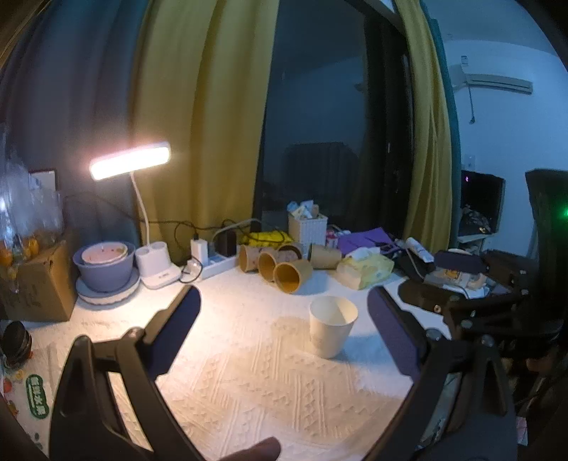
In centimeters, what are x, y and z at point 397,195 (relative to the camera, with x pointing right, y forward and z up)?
(66.1, 111.5, 19.7)

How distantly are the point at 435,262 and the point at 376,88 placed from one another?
1.303 metres

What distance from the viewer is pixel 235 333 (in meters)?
0.342

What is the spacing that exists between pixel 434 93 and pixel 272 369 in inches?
58.85

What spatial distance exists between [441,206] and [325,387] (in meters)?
1.173

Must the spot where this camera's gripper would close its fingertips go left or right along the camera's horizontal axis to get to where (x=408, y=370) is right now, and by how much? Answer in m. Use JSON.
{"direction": "right", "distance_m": 0.051}

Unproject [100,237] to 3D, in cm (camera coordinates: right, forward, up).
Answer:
(-48.6, 43.2, -1.9)

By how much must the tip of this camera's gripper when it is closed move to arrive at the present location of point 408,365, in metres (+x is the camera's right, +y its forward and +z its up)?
(0.051, -0.066, -0.020)

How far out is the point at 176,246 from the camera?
20.90 inches

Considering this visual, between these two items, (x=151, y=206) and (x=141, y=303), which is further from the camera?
(x=151, y=206)

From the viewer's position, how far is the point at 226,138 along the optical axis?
51.6cm

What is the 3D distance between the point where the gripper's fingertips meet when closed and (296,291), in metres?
0.369

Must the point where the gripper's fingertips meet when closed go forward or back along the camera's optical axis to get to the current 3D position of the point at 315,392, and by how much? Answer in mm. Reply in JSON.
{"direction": "forward", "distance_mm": 98}

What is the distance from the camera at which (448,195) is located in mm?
955

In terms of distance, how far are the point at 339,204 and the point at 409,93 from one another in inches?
32.34

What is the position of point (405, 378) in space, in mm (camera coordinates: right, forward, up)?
(185, 230, -223)

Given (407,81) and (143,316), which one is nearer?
(143,316)

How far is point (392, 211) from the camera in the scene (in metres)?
1.154

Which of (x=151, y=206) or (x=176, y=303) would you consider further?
(x=151, y=206)

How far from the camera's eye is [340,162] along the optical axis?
1.065 metres

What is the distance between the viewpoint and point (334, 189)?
1088 millimetres

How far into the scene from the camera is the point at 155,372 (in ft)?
0.206

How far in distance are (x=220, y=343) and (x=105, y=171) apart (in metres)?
0.352

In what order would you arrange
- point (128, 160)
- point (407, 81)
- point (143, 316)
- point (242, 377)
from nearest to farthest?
point (242, 377), point (128, 160), point (143, 316), point (407, 81)

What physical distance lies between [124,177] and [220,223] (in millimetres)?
294

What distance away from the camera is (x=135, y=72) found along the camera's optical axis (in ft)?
0.976

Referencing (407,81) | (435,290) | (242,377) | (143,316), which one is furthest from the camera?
(407,81)
